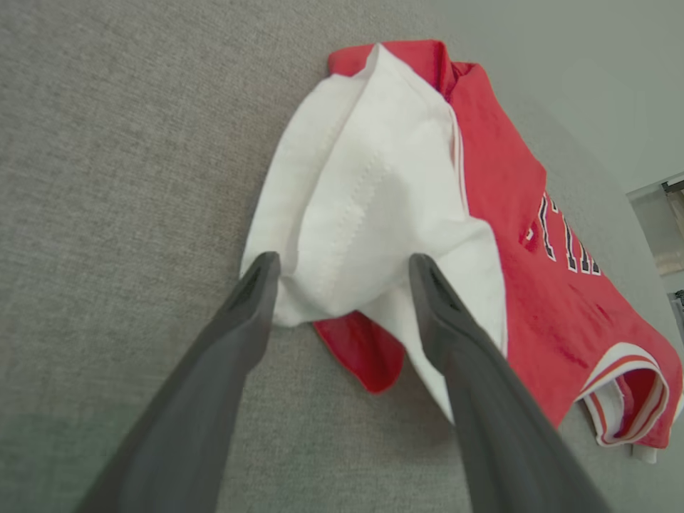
Depth to the spot at pixel 80,137, please. Answer in millimeters. Digits only.
101
Depth to the spot at pixel 526,120, please. Answer in millimeters. Digits only.
339
Depth to the spot at pixel 585,86, please. Answer in millimeters. Digits only.
739
Depth to the spot at pixel 484,88, please. Answer in millimeters. Digits only.
210
Depth to the spot at pixel 486,448, please. Answer in millimeters. Digits only.
63
